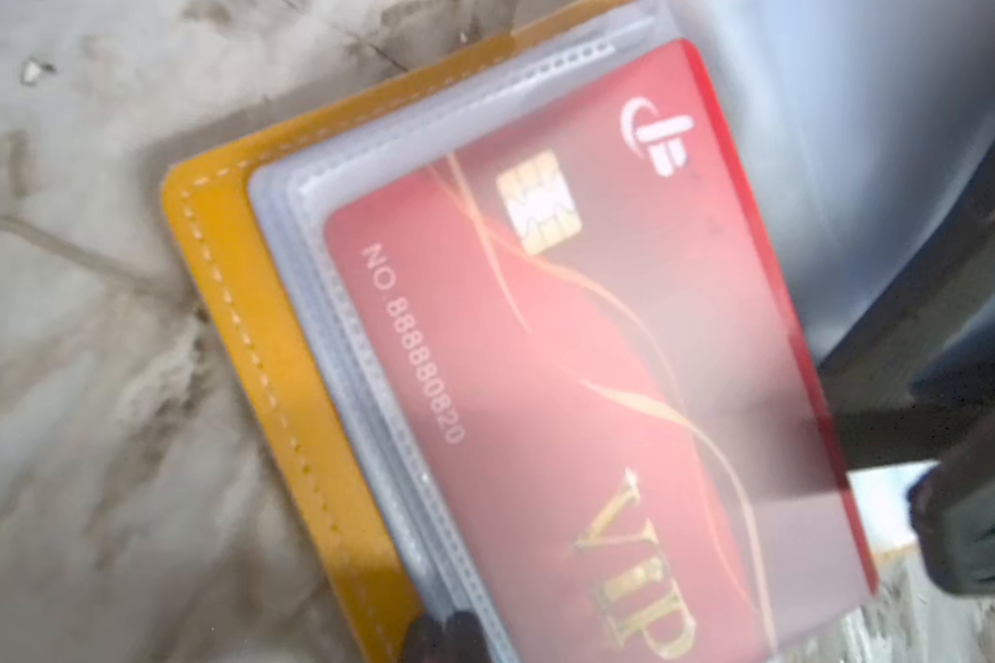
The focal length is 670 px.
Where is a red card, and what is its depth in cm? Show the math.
Pixel: (562, 278)
Edge pixels: (439, 489), (798, 325)
Size in the image = √((798 − 439)² + (489 − 325)²) = 395 px
True size ≈ 5.4 cm
Distance from the camera = focal length × true size / size in the image = 670 × 5.4 / 395 = 9.2 cm
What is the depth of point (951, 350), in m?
0.108
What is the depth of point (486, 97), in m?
0.087
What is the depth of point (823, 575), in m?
0.098
